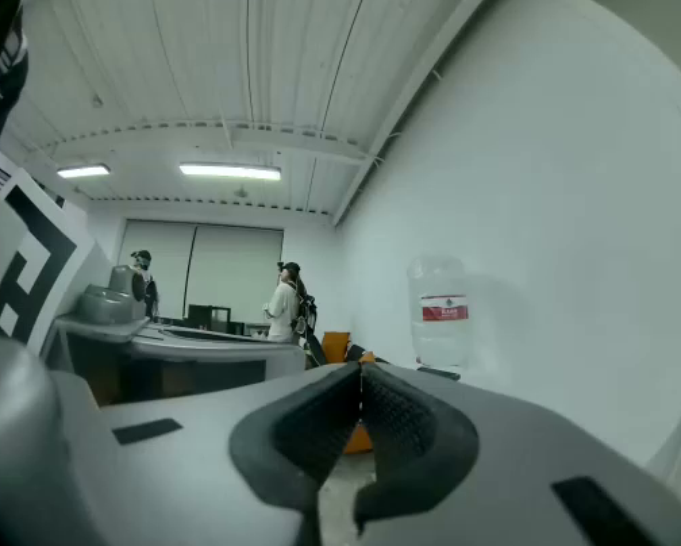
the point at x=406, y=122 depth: 154 centimetres
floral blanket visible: no
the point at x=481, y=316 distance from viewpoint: 78 centimetres
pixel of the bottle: x=443, y=318
